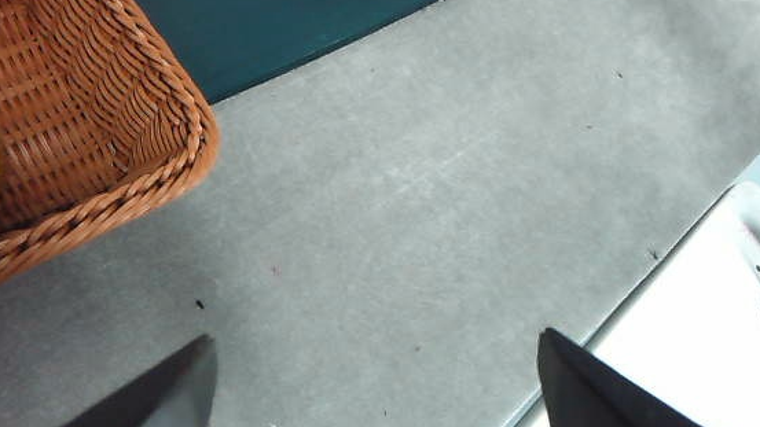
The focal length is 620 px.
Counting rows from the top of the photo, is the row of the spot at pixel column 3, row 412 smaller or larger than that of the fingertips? The row number is larger for the spot at pixel column 3, row 412.
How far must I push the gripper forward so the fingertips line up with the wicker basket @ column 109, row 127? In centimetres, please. It's 21.1cm.
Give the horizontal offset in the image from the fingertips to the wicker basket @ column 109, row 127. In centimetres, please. Maybe 14.1cm left.
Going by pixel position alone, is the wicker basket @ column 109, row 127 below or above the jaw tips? The wicker basket @ column 109, row 127 appears above the jaw tips in the photo.
